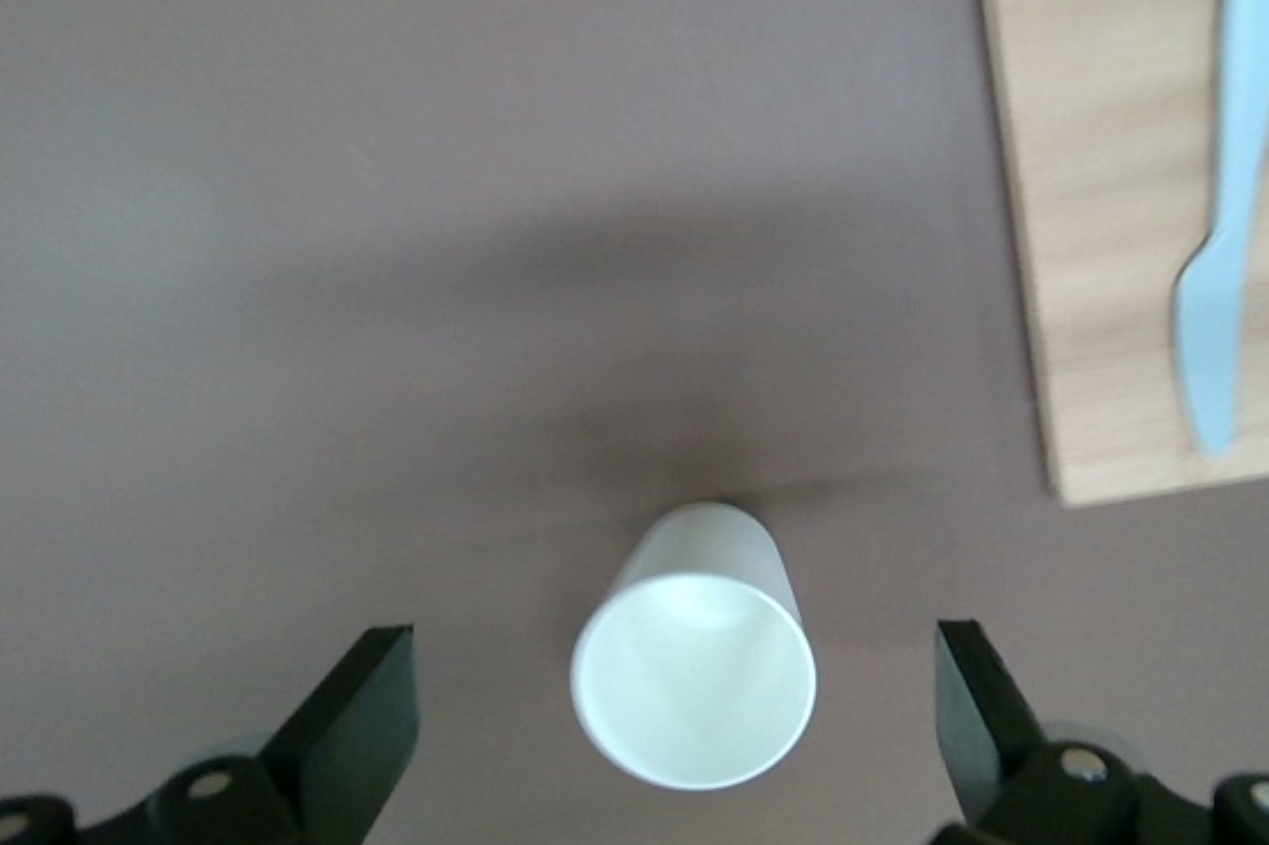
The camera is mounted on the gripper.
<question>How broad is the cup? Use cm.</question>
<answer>7.3</answer>
